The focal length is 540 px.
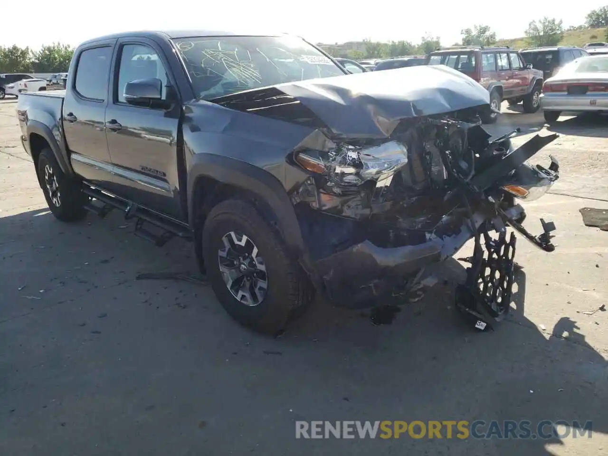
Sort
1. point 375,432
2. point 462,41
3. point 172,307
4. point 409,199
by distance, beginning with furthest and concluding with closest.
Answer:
point 462,41
point 172,307
point 409,199
point 375,432

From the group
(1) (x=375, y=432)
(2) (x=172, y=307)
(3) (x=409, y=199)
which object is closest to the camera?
(1) (x=375, y=432)

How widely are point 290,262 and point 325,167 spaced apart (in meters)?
0.63

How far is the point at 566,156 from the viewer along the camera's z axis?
8617 millimetres

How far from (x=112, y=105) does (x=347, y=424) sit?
130 inches

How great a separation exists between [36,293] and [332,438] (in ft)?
9.78

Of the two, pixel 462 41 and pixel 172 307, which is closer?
pixel 172 307

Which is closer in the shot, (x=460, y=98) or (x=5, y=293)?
(x=460, y=98)

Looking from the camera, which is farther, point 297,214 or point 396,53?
point 396,53

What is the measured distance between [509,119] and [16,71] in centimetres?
4179

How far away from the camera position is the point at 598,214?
5.66 m

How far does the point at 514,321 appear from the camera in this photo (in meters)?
3.67

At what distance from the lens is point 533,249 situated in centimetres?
489

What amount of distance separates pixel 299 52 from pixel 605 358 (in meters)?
3.26

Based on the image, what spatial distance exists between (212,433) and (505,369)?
5.63ft

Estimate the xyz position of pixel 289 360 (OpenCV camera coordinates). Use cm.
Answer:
(-9, 83, 337)

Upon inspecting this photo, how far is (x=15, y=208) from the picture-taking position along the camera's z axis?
7062 mm

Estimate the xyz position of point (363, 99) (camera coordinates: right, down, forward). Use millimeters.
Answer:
(332, -722, 3012)

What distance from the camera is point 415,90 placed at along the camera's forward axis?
3254 millimetres

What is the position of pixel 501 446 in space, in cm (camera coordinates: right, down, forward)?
(95, 106, 259)

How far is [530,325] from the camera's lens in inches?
142

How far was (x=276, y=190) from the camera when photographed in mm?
3062

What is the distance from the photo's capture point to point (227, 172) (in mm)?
3303
